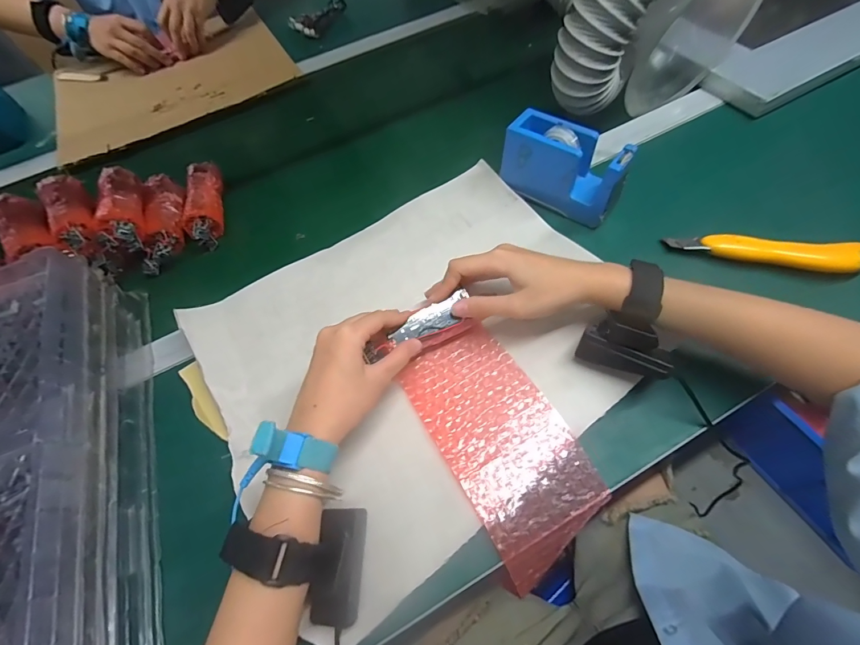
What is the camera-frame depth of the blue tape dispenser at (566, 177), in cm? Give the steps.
Edge pixels: (504, 140), (620, 190)
Actual size parallel to the image plane ≈ 13.9 cm
Size in pixels = √((620 − 504)² + (190 − 140)²) = 126 px
Focal length ≈ 390 px
Depth = focal length × actual size ÷ size in pixels = 390 × 13.9 ÷ 126 = 43.0 cm
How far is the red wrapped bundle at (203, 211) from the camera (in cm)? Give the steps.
Edge pixels: (209, 162), (209, 250)
Actual size parallel to the image plane ≈ 11.0 cm
Size in pixels = 250 − 162 = 88 px
Depth = focal length × actual size ÷ size in pixels = 390 × 11.0 ÷ 88 = 48.8 cm
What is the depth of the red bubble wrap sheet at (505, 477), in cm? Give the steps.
Edge pixels: (437, 345), (553, 562)
Actual size parallel to the image plane ≈ 20.9 cm
Size in pixels = √((553 − 437)² + (562 − 345)²) = 246 px
Depth = focal length × actual size ÷ size in pixels = 390 × 20.9 ÷ 246 = 33.1 cm
